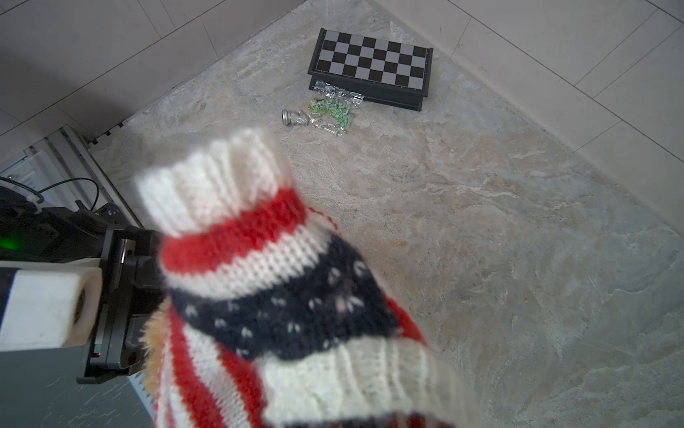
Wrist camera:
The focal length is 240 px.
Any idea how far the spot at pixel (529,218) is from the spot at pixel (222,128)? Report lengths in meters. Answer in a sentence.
distance from the spot at pixel (529,218) to the spot at pixel (222,128) is roughly 0.626m
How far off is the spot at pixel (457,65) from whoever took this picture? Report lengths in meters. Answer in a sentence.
The camera depth at the spot at pixel (457,65) is 0.560m.
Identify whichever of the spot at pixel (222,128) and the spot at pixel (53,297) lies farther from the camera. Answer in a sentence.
In this photo, of the spot at pixel (222,128) and the spot at pixel (53,297), the more distant one is the spot at pixel (222,128).
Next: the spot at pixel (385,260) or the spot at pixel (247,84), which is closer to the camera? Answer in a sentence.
The nearer to the camera, of the spot at pixel (385,260) and the spot at pixel (247,84), is the spot at pixel (385,260).
